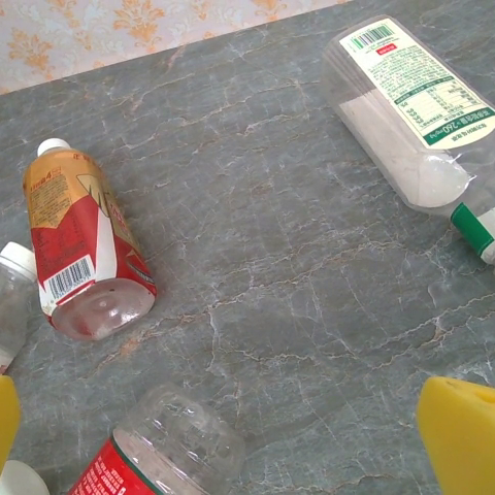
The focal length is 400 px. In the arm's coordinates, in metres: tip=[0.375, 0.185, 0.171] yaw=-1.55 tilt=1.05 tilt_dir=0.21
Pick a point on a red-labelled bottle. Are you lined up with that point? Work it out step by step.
Red-labelled bottle: at (166, 449)
Where the gripper would land if lowered straight down: (307, 454)
Gap right in the picture ~ -0.059 m
Gap up in the picture ~ -0.001 m
Picture right, in the arm's axes = (cos(yaw), sin(yaw)) = (cos(-1.55), sin(-1.55)) = (0.021, -1.000)
Picture up, in the arm's axes = (-sin(yaw), cos(yaw)) = (1.000, 0.021)
Move = gap right * picture right + gap up * picture up = -0.059 * (0.021, -1.000) + (-0.001) * (1.000, 0.021) = (-0.002, 0.059) m
New position = tip + move = (0.375, 0.185) + (-0.002, 0.059) = (0.373, 0.244) m
Distance to move = sqrt((-0.002)**2 + 0.059**2) = 0.059 m
Lined up (within 0.02 m)? 0.059 >= 0.02, so no
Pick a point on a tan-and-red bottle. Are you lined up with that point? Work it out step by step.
Tan-and-red bottle: at (84, 242)
Where the gripper would land if lowered straight down: (307, 454)
Gap right in the picture ~ -0.117 m
Gap up in the picture ~ 0.117 m
Picture right, in the arm's axes = (cos(yaw), sin(yaw)) = (cos(-1.55), sin(-1.55)) = (0.021, -1.000)
Picture up, in the arm's axes = (-sin(yaw), cos(yaw)) = (1.000, 0.021)
Move = gap right * picture right + gap up * picture up = -0.117 * (0.021, -1.000) + 0.117 * (1.000, 0.021) = (0.115, 0.119) m
New position = tip + move = (0.375, 0.185) + (0.115, 0.119) = (0.490, 0.304) m
Distance to move = sqrt(0.115**2 + 0.119**2) = 0.165 m
Lined up (within 0.02 m)? 0.165 >= 0.02, so no
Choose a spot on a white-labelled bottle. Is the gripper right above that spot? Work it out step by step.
White-labelled bottle: at (424, 114)
Where the gripper would land if lowered straight down: (307, 454)
Gap right in the picture ~ 0.095 m
Gap up in the picture ~ 0.164 m
Picture right, in the arm's axes = (cos(yaw), sin(yaw)) = (cos(-1.55), sin(-1.55)) = (0.021, -1.000)
Picture up, in the arm's axes = (-sin(yaw), cos(yaw)) = (1.000, 0.021)
Move = gap right * picture right + gap up * picture up = 0.095 * (0.021, -1.000) + 0.164 * (1.000, 0.021) = (0.166, -0.092) m
New position = tip + move = (0.375, 0.185) + (0.166, -0.092) = (0.541, 0.093) m
Distance to move = sqrt(0.166**2 + (-0.092)**2) = 0.190 m
Lined up (within 0.02 m)? 0.190 >= 0.02, so no
